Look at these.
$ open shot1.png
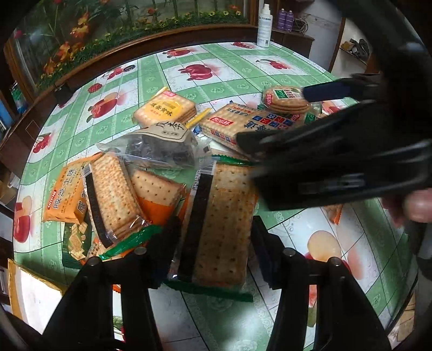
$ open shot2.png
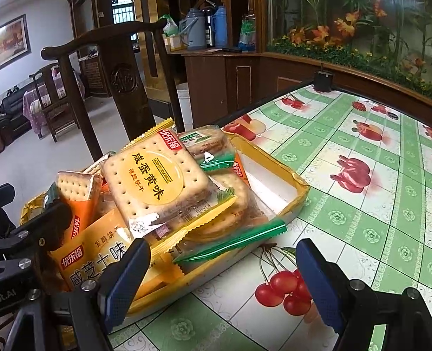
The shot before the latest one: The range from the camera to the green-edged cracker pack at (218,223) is 10.2 centimetres.
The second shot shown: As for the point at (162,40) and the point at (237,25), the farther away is the point at (237,25).
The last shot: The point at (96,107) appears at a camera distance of 298.5 centimetres.
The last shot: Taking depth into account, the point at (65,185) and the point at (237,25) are 156.3 centimetres apart.
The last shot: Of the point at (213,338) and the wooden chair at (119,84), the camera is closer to the point at (213,338).
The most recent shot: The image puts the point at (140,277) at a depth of 9.4 centimetres.
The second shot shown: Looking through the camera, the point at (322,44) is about 100.2 centimetres away.
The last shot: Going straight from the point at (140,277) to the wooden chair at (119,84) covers 63.4 centimetres.
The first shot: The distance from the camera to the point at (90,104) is 26.6 centimetres.
